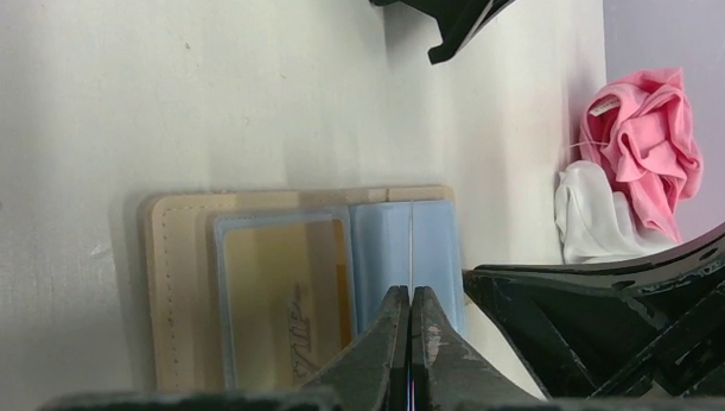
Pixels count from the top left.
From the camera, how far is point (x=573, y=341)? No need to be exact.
About 21 cm from the camera.
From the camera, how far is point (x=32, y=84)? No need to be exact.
About 11 cm from the camera.
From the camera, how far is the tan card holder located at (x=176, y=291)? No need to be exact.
About 13 cm from the camera.
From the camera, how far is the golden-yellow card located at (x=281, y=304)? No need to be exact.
About 15 cm from the camera.
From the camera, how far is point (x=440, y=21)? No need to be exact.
About 19 cm from the camera.
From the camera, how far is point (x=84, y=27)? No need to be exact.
About 12 cm from the camera.
